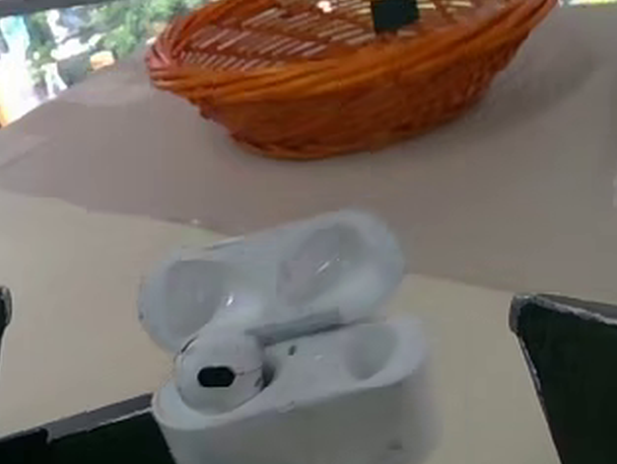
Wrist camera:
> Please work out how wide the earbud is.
17 mm
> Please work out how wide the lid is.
21 mm
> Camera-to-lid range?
150 mm
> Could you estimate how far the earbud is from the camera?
142 mm
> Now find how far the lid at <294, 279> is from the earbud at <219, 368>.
23 mm
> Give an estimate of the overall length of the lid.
52 mm
